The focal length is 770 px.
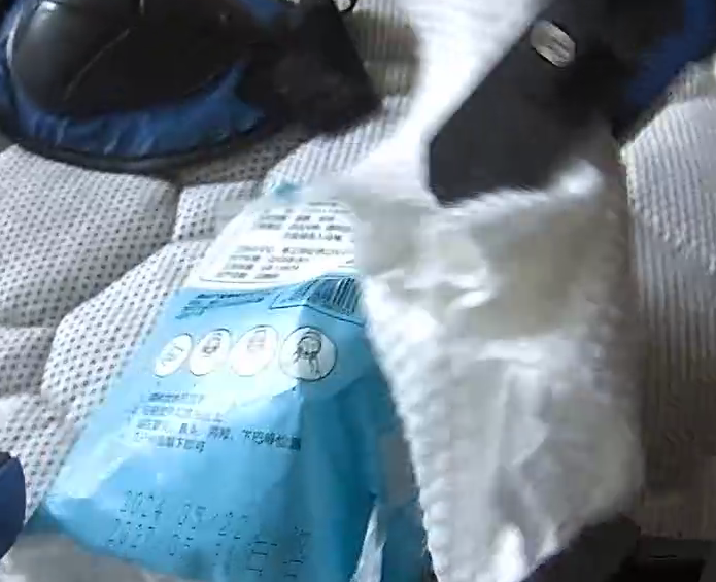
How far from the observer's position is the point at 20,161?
0.22m

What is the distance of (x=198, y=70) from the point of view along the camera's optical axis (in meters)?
0.22

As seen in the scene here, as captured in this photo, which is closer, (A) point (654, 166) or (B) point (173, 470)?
(B) point (173, 470)

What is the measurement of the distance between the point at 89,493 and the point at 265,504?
0.03 meters

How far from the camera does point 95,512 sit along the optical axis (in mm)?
113

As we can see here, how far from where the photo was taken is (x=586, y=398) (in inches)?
4.05

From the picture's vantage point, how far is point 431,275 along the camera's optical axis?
0.349 ft

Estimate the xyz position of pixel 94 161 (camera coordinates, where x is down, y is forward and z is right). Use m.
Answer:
(-0.039, 0.217, -0.078)

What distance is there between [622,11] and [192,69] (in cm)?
15.7

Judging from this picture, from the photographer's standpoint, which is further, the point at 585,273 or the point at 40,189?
the point at 40,189

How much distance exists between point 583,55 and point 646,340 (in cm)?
10.3

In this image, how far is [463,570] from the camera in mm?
96

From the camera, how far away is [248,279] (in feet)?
0.42

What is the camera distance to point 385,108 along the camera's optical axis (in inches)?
8.83

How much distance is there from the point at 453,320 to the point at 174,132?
0.449ft

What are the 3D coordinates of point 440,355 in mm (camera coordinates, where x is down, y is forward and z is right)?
(9, 104, 11)

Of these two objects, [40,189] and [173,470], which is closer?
[173,470]

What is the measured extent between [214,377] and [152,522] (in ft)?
0.08

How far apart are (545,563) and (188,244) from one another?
13.9cm

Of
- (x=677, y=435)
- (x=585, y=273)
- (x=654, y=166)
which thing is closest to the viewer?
(x=585, y=273)

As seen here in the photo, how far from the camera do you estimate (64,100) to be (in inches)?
8.46

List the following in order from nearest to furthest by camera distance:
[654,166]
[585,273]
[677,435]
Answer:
[585,273] → [677,435] → [654,166]

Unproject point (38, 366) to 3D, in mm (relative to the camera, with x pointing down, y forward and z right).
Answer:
(19, 181, -80)
